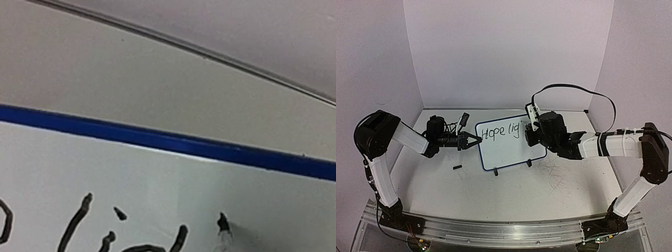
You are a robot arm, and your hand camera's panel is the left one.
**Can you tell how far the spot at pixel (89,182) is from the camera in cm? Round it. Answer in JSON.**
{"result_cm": 15}

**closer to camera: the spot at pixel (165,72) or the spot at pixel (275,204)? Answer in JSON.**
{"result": "spot at pixel (275,204)"}

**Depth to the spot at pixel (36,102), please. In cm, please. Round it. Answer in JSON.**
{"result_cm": 46}

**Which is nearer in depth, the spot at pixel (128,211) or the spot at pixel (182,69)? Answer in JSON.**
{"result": "spot at pixel (128,211)"}

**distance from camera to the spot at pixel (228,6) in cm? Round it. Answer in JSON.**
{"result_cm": 52}

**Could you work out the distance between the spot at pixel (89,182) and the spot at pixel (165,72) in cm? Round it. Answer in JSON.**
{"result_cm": 37}

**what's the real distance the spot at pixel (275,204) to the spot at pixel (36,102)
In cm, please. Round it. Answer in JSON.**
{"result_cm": 38}

